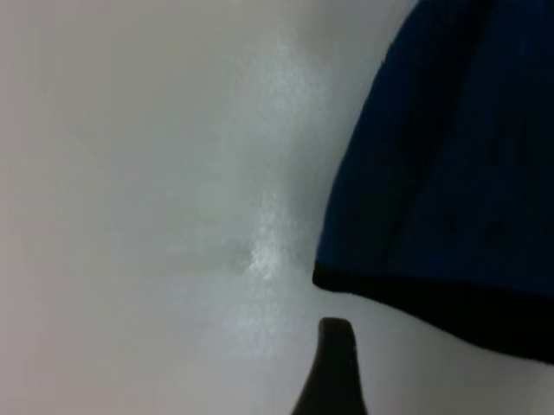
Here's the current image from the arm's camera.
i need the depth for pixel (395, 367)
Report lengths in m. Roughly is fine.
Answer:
0.21 m
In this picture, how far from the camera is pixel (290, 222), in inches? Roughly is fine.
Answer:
8 in
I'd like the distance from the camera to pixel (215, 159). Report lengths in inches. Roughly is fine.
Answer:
8 in
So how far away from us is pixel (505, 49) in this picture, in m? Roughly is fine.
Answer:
0.16 m
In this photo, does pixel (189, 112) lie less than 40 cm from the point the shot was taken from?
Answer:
yes
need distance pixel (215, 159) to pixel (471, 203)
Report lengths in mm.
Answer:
89 mm
